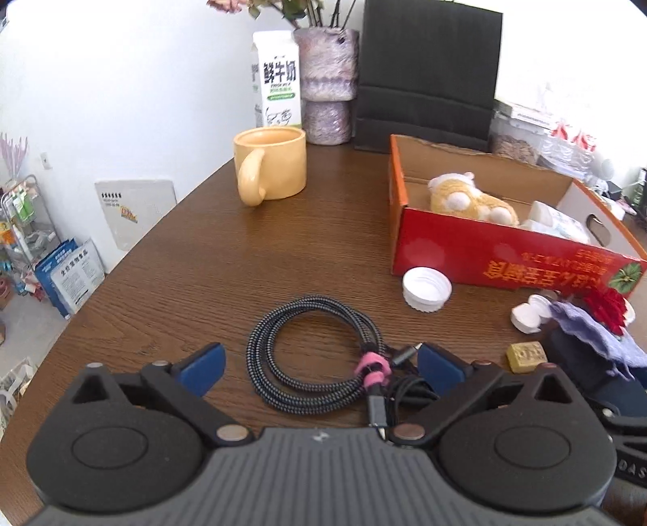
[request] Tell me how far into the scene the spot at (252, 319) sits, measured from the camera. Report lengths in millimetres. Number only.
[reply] 231
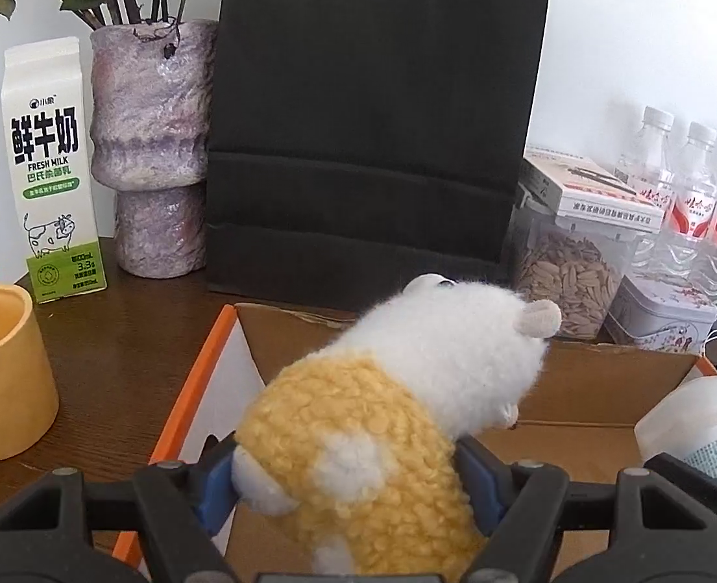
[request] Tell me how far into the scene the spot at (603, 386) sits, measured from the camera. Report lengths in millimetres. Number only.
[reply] 296
